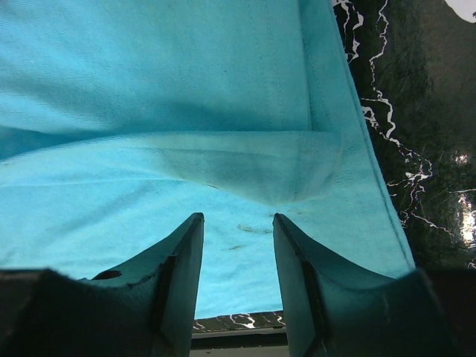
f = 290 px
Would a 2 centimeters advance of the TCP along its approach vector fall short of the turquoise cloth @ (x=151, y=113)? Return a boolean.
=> True
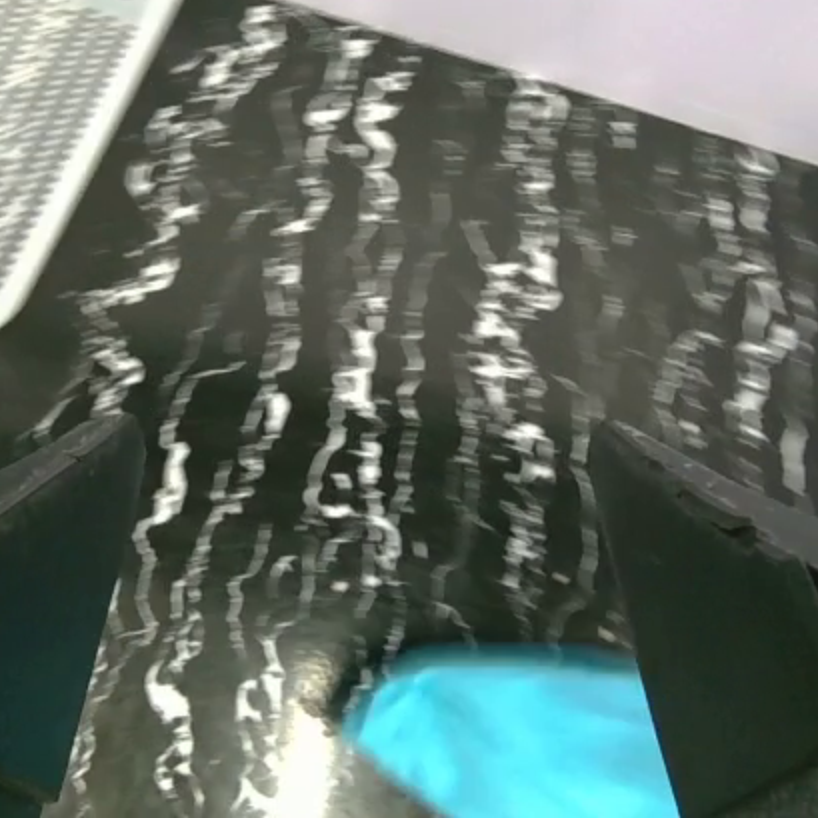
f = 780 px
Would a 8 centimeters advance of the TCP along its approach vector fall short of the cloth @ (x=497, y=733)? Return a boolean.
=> False
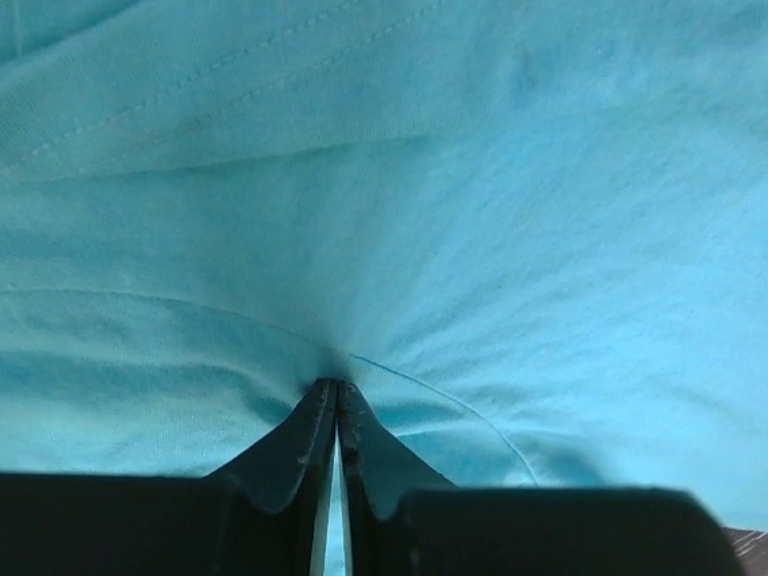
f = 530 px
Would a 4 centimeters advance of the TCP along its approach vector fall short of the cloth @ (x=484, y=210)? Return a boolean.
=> False
